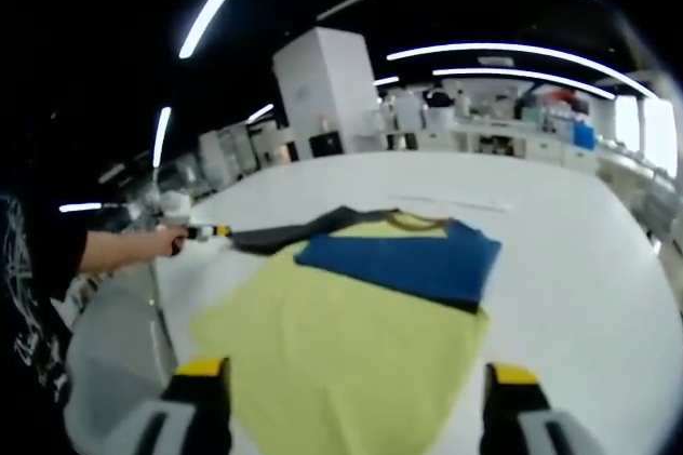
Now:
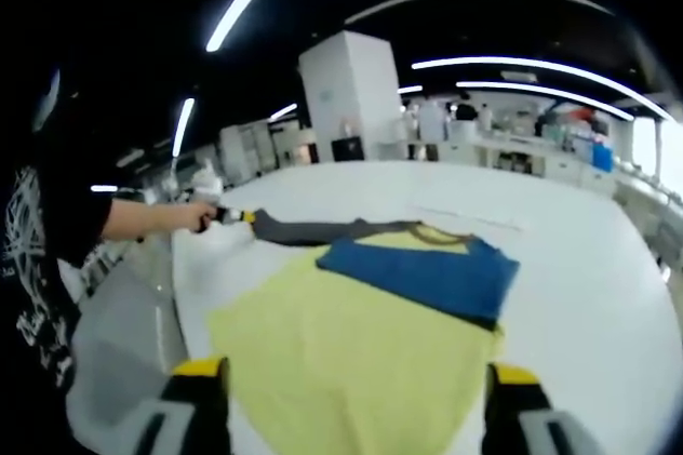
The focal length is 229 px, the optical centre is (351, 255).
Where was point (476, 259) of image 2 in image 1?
[455, 243]
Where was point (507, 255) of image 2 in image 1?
[488, 236]
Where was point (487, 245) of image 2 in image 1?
[467, 227]
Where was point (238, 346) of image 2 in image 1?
[223, 349]
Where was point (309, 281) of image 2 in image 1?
[289, 278]
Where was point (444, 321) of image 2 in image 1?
[425, 308]
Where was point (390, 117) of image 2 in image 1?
[367, 109]
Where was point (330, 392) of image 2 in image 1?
[313, 389]
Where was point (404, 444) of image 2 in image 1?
[392, 438]
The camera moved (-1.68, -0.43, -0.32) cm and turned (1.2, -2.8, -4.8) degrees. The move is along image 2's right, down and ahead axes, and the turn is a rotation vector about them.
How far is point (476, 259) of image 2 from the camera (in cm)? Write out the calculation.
Same point in image 1: (455, 243)
Lens distortion: too large to triangulate
Estimated depth ~ 29.6 cm
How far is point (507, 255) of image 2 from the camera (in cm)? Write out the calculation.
Same point in image 1: (488, 236)
Lens distortion: too large to triangulate
Estimated depth ~ 28.6 cm
